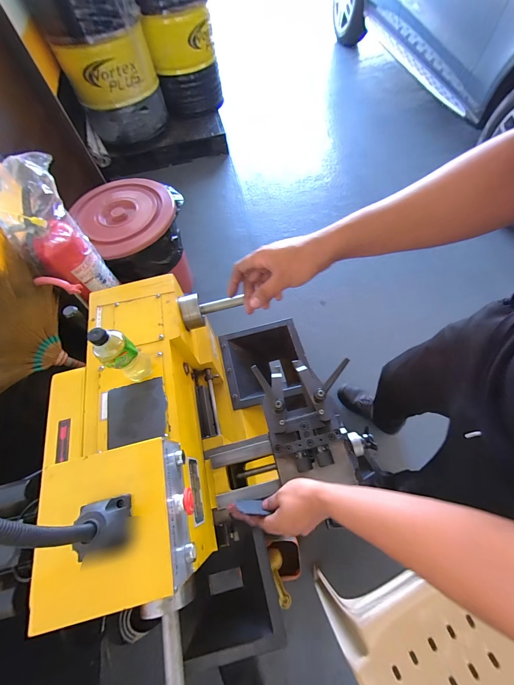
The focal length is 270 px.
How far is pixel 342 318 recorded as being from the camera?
1361mm

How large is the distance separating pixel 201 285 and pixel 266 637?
145.5 centimetres

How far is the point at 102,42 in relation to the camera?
1.71m

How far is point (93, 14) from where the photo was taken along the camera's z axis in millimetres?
1639

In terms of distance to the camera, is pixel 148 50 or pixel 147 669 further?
pixel 148 50

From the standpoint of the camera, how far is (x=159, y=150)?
7.006 ft

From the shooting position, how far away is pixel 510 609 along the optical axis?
22.0cm

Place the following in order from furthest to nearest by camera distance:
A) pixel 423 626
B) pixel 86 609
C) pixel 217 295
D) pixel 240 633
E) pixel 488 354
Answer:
pixel 217 295, pixel 240 633, pixel 423 626, pixel 488 354, pixel 86 609

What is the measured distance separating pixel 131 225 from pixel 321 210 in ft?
3.96

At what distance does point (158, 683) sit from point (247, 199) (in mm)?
2377

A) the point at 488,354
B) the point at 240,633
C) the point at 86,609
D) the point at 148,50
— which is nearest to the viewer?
the point at 86,609

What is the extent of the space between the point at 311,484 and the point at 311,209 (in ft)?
5.85

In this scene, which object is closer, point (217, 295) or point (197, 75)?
point (217, 295)

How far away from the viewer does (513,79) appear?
1.41m

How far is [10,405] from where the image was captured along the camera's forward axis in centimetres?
87.2

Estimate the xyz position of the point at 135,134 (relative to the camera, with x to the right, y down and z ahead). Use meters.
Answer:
(-0.922, -1.584, 2.073)

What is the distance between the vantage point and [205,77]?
83.20 inches

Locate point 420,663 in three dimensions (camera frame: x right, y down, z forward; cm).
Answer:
(35.6, 70.0, 59.3)

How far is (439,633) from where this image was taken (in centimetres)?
61.3

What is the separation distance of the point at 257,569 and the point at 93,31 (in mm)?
2910

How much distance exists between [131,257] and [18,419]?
683mm

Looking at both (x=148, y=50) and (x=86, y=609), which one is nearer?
(x=86, y=609)

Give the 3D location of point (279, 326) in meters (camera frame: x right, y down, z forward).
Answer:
(0.084, -0.061, 1.028)
